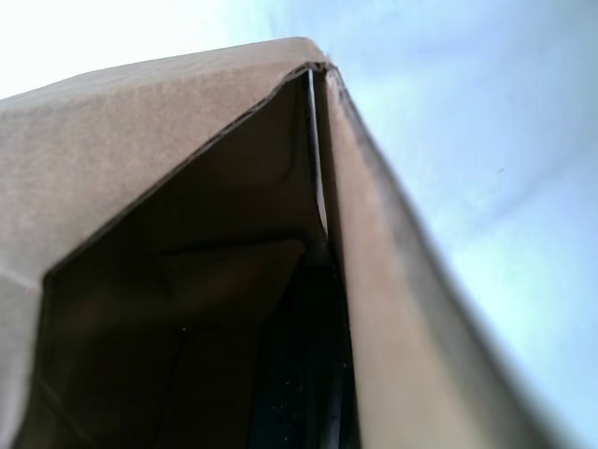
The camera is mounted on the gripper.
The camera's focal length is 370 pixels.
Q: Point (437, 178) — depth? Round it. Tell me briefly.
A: About 0.19 m.
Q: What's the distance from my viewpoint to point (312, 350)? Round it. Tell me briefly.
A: Approximately 0.06 m.
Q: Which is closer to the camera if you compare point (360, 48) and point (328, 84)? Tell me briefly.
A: point (328, 84)
